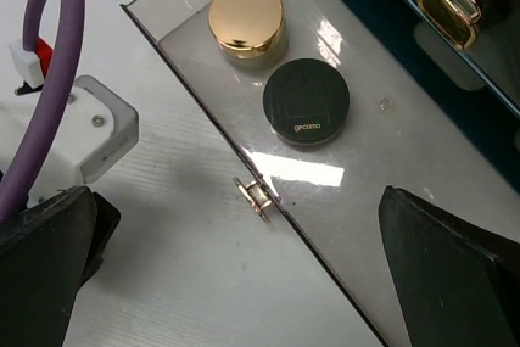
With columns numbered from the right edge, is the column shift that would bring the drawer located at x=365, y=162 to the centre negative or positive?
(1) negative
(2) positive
2
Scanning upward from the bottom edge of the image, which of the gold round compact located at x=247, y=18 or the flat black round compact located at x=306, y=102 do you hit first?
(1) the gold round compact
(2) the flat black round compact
2
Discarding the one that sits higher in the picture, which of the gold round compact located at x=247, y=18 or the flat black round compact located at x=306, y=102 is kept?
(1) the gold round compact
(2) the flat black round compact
2
